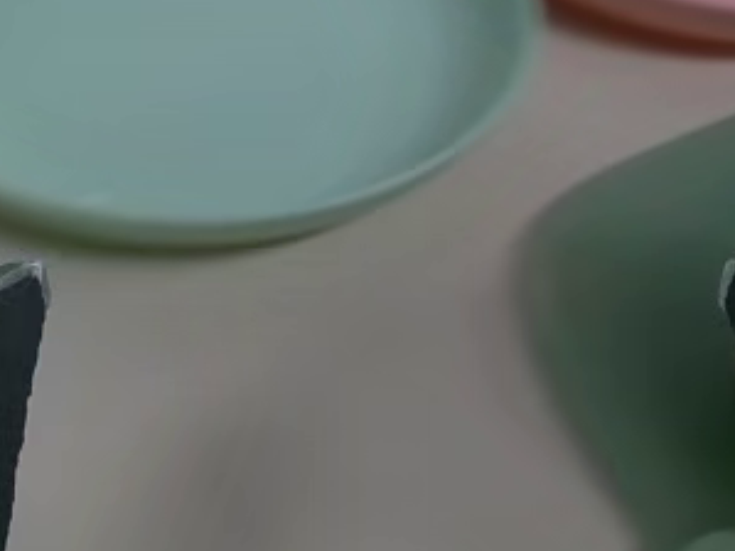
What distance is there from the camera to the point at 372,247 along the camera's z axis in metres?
0.237

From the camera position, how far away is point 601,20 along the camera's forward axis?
0.312 meters

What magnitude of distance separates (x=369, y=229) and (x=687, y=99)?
115 mm

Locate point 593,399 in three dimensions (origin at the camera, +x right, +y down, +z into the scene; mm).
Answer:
(48, 26, 215)

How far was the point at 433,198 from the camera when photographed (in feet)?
0.821

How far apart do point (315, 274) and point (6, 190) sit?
7.3 cm

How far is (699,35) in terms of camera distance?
307mm

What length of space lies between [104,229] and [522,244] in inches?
3.97

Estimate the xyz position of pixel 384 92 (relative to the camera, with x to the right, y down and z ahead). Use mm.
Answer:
(5, -51, 269)

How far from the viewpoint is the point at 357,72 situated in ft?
0.898

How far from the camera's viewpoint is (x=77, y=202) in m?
0.214

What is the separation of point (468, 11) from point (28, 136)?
137mm

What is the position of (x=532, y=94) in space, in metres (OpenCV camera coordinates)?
(0.047, -0.053, 0.282)

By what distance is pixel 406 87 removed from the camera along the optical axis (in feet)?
0.889

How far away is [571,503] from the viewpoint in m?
0.198

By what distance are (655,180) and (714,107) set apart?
46 millimetres

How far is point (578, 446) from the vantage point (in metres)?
0.207
